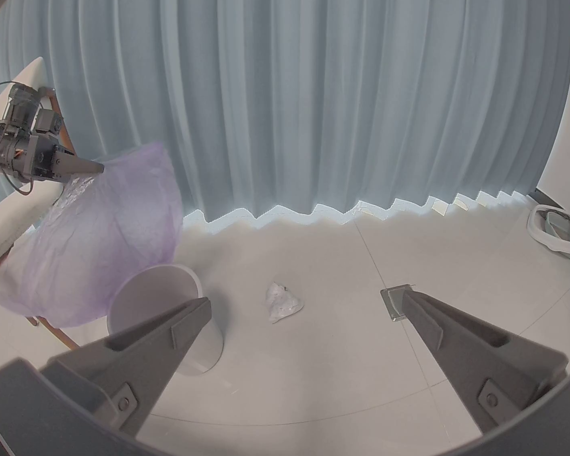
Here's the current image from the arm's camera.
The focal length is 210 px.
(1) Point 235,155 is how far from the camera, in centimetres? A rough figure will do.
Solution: 80 centimetres
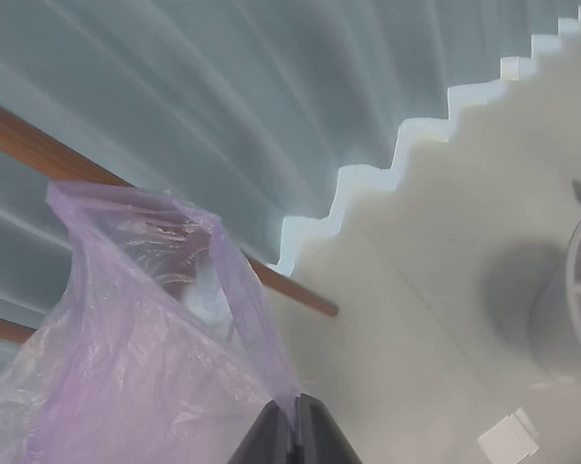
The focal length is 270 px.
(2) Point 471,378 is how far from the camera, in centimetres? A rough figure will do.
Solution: 37 centimetres
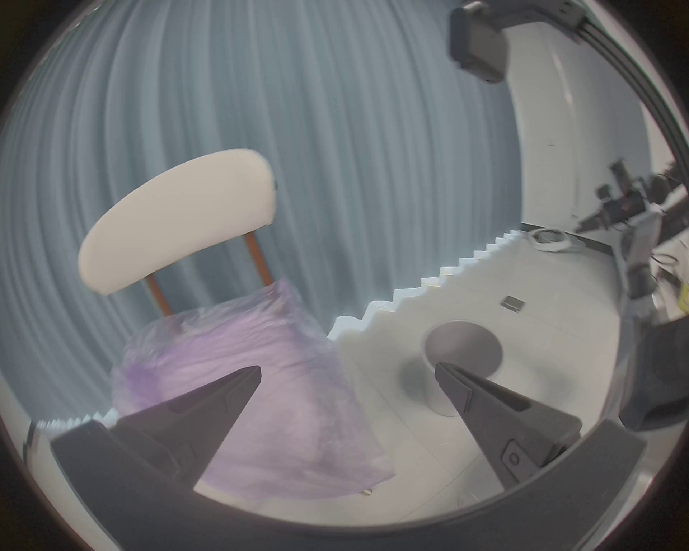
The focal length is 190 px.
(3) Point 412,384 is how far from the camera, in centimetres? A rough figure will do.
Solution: 59 centimetres
